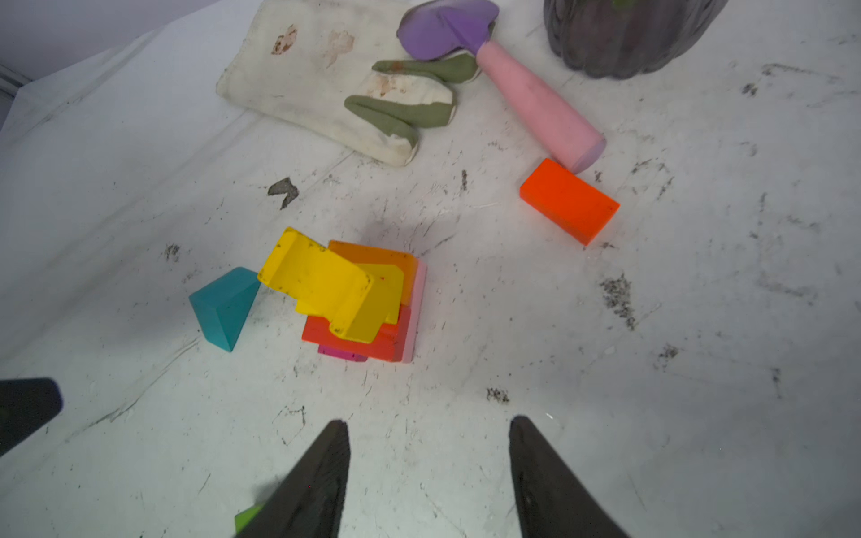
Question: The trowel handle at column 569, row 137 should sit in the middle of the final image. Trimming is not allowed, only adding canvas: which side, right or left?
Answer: right

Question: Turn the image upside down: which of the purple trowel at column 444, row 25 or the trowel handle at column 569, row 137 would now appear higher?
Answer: the trowel handle

